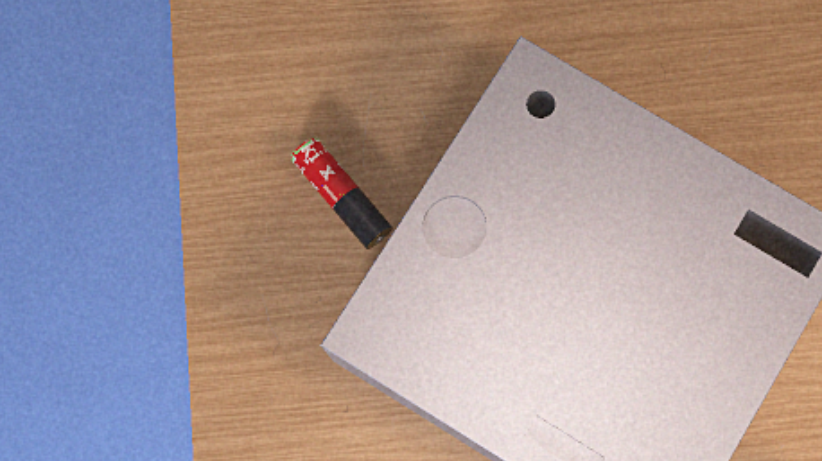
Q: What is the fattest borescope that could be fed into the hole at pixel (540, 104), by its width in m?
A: 0.015
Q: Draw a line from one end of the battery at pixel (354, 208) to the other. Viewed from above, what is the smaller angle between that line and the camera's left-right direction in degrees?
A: 51
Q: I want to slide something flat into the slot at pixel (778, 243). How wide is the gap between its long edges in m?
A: 0.015
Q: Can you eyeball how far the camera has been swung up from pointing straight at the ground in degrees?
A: 13
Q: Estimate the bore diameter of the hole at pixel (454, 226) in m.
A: 0.032
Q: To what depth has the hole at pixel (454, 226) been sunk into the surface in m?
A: 0.004
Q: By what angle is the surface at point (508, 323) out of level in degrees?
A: 0
